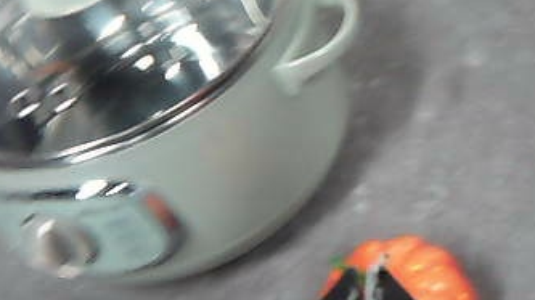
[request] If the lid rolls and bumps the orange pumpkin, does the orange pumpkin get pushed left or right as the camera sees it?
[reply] right
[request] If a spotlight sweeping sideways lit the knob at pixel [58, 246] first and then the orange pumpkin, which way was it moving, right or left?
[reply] right
